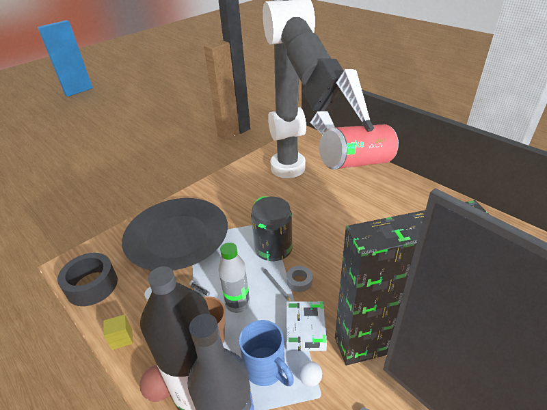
Of the pencil at x=277, y=285 and the bottle at x=172, y=331, the more distant from the viewpoint is the pencil.
The straight-line distance between the mug at x=264, y=346 and the bottle at x=172, y=331 is 28.4 cm.
Looking through the camera, the block at x=117, y=332 is about 71.6 cm away.
Ranking the mug at x=264, y=346 and the spot at x=35, y=229 by depth, the farther comes out as the spot at x=35, y=229.
From the look of it, the spot at x=481, y=84 is 170.1 cm from the camera.
